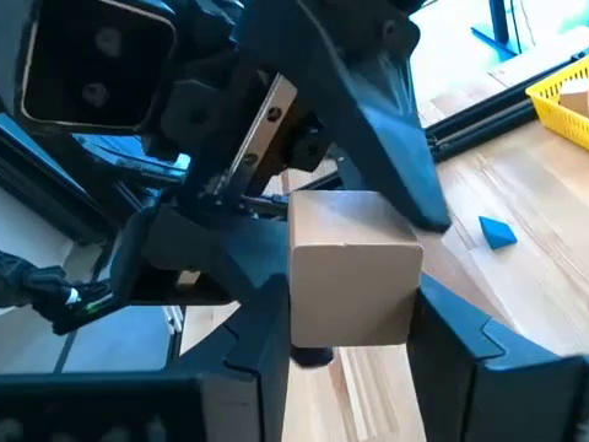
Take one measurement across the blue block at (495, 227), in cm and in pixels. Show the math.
True size ≈ 3.7 cm
Opposite edges: (490, 216), (505, 246)
Size in pixels = √((505 - 490)² + (246 - 216)²) = 34 px
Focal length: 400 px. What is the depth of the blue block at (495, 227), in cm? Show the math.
Distance = focal length × true size / size in pixels = 400 × 3.7 / 34 = 43.5 cm
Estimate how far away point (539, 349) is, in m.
0.065
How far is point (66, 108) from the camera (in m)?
0.126
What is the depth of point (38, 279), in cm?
63.1
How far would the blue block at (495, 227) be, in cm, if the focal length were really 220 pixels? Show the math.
Distance = focal length × true size / size in pixels = 220 × 3.7 / 34 = 23.9 cm
